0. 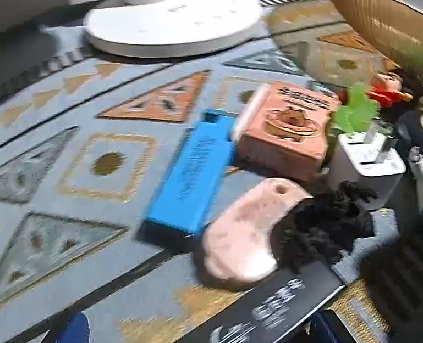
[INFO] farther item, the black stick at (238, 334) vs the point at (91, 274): point at (91, 274)
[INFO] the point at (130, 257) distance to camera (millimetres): 139
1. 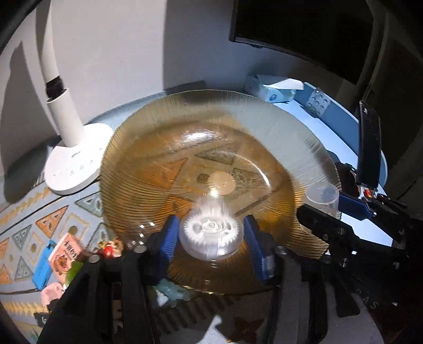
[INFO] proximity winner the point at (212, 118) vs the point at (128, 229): point at (128, 229)
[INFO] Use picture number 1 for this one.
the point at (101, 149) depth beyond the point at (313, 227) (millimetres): 115
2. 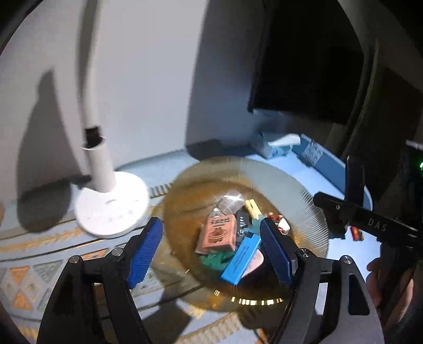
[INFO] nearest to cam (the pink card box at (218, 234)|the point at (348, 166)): pink card box at (218, 234)
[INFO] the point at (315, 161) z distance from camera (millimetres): 492
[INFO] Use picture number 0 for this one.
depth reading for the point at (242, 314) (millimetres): 111
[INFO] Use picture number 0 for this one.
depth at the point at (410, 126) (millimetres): 150
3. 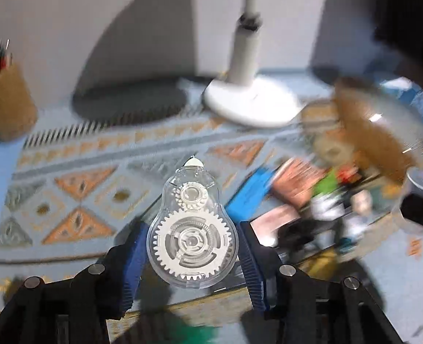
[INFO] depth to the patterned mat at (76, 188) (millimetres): 226
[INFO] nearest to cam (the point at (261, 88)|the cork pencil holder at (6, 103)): cork pencil holder at (6, 103)
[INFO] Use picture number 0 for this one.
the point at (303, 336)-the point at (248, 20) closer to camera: point at (303, 336)
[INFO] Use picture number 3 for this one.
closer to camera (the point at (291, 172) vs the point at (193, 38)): point at (291, 172)
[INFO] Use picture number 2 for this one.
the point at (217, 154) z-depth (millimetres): 439
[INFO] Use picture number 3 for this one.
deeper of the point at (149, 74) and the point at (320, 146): point at (149, 74)
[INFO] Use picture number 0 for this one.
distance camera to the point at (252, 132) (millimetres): 161
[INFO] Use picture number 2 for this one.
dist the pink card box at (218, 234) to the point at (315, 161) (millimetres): 480
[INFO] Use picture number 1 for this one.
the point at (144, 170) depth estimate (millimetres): 194
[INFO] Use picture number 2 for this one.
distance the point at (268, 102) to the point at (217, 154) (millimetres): 194
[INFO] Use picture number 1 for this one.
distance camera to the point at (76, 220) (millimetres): 158
